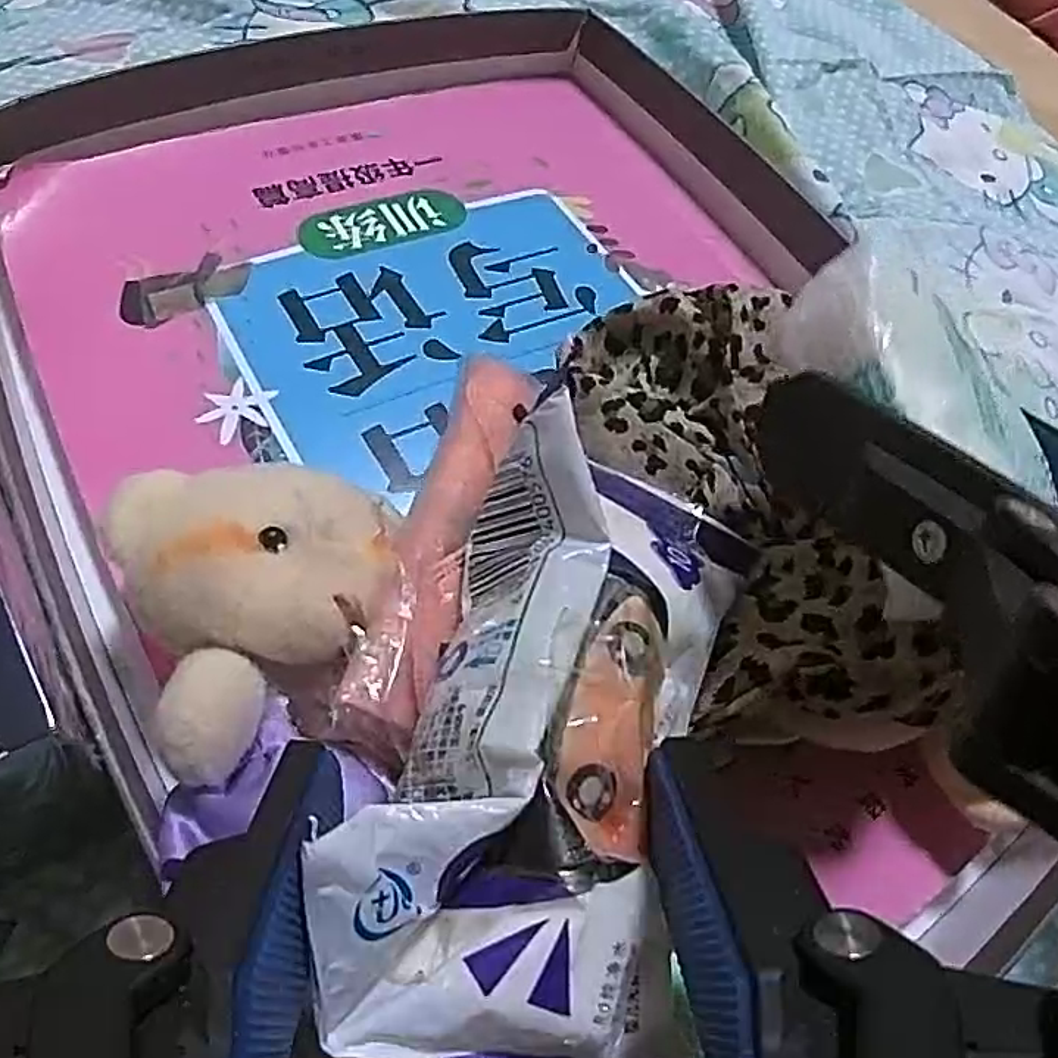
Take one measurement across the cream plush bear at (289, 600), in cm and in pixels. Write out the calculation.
Actual size ≈ 4.3 cm
Endpoints: (151, 634), (394, 576)
Size in the image = √((394 - 151)² + (634 - 576)²) = 250 px
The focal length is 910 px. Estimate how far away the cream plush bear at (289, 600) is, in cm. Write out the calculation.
Distance = focal length × actual size / size in the image = 910 × 4.3 / 250 = 15.7 cm
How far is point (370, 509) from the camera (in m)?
0.162
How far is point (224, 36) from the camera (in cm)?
30.0
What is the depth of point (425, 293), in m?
0.235
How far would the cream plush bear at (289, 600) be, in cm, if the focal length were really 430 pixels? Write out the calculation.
Distance = focal length × actual size / size in the image = 430 × 4.3 / 250 = 7.4 cm
